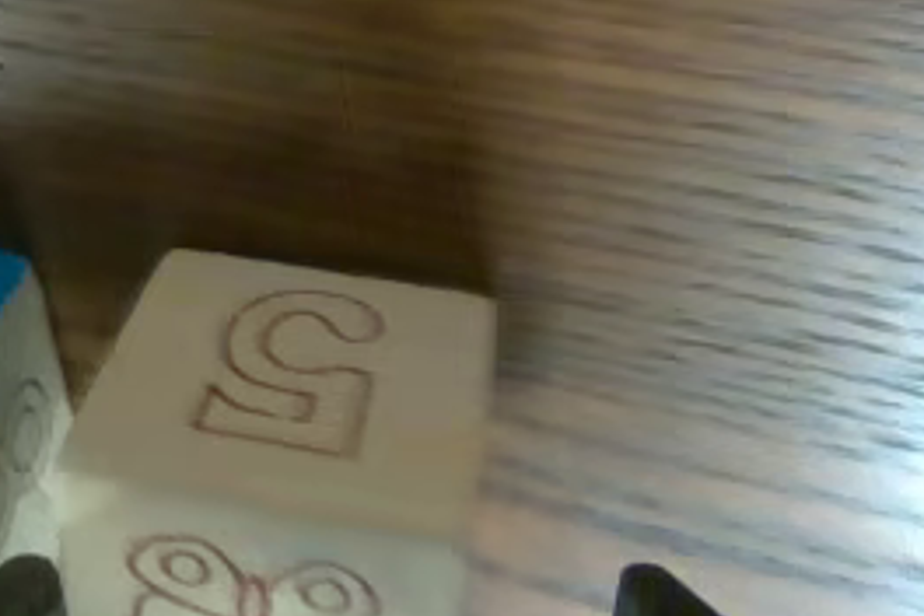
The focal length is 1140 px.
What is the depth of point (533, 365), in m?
0.106
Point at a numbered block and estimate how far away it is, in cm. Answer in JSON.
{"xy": [281, 432], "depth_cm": 8.7}
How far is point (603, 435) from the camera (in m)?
0.109
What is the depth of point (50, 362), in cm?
11.3
